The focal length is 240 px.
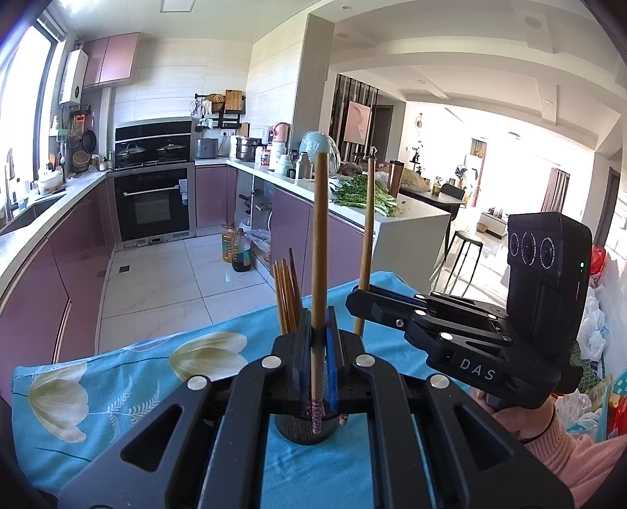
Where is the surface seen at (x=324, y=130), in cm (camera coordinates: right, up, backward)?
(11.7, 179.2, -321.1)

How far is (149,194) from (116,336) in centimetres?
135.2

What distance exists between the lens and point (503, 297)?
2.324 meters

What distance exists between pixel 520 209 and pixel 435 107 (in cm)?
292.1

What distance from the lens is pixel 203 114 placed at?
7.057 ft

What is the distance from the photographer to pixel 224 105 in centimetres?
224.0

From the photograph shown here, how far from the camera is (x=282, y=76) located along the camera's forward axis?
65.97 inches

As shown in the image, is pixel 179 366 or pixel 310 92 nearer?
pixel 179 366

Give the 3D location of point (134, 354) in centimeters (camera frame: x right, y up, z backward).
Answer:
(-28.1, -15.6, -26.9)

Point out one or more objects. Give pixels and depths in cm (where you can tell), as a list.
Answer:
- oven (153, 203): 186.2 cm
- blue flowered cloth (129, 384): 22.6 cm
- black mesh cup (306, 429)

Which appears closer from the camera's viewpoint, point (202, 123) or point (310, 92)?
point (310, 92)

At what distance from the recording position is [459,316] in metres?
0.151

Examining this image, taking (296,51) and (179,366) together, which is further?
(296,51)

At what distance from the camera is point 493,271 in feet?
9.619

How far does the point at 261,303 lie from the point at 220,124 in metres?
2.100

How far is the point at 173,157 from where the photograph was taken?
6.310 ft

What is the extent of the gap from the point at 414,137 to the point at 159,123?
4.498 metres

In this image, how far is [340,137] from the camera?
342.1 cm
